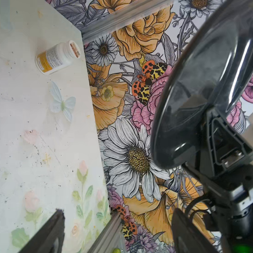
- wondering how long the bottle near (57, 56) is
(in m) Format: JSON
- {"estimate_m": 0.114}
